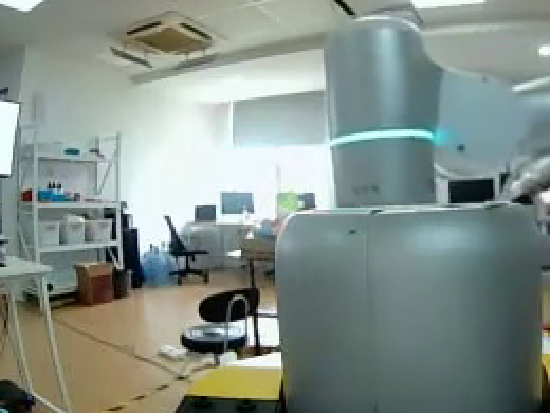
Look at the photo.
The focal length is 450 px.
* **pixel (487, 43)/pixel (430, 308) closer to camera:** pixel (430, 308)
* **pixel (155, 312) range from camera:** 3.99 metres
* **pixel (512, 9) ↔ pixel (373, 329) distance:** 4.06 metres
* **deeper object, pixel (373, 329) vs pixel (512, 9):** pixel (512, 9)
